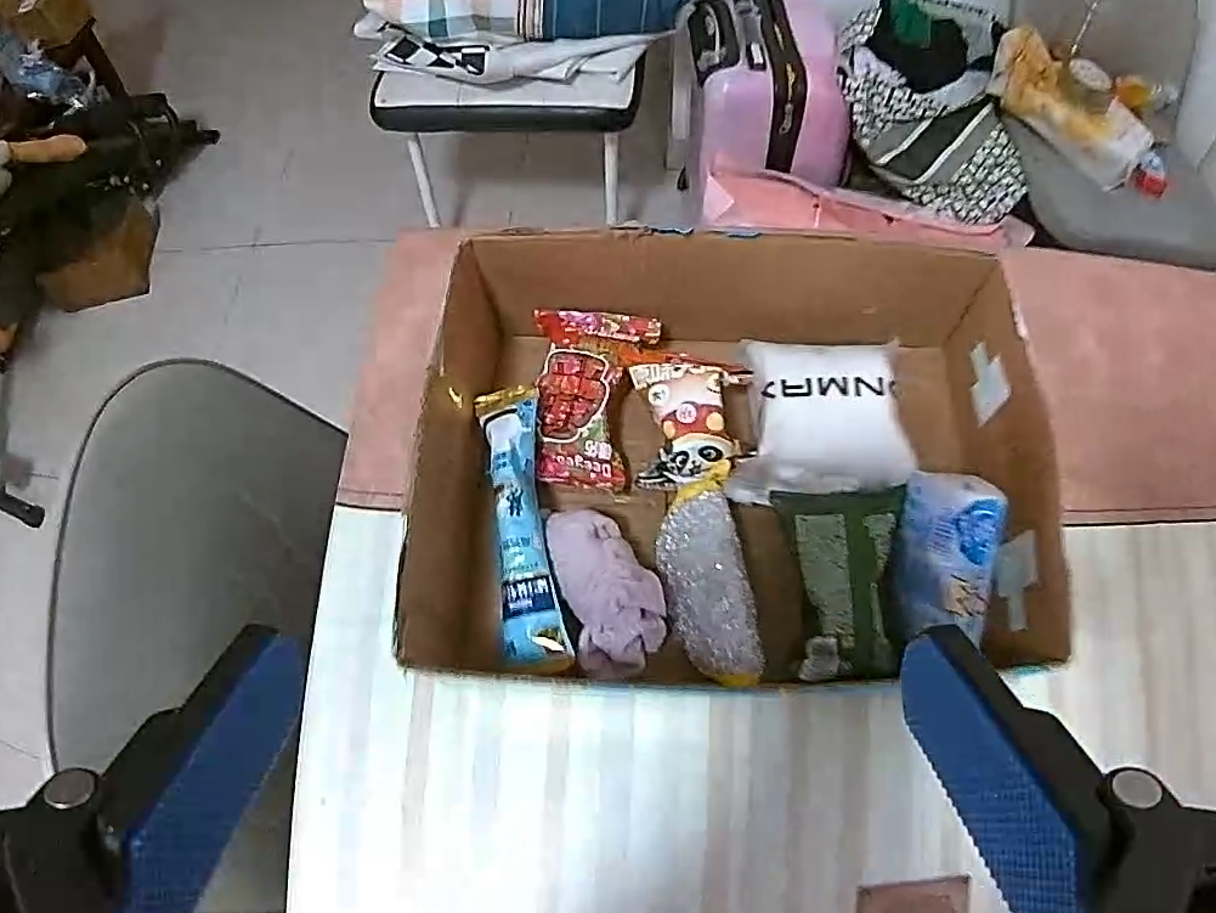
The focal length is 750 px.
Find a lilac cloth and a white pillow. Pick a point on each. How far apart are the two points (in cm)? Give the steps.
Lilac cloth: pixel (618, 592), depth: about 38.3 cm
White pillow: pixel (829, 413), depth: about 41.2 cm
Difference across the image: about 15.3 cm
Depth difference = 41.2 - 38.3 = 2.9 cm
Distance = sqrt(difference across the image^2 + depth difference^2) = sqrt(15.3^2 + 2.9^2) = 15.6 cm
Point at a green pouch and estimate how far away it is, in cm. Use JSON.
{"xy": [841, 578], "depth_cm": 37.0}
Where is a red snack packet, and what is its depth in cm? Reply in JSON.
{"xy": [582, 401], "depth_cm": 44.7}
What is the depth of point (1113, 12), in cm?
87.4
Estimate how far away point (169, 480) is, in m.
0.405
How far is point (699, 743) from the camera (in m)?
0.393
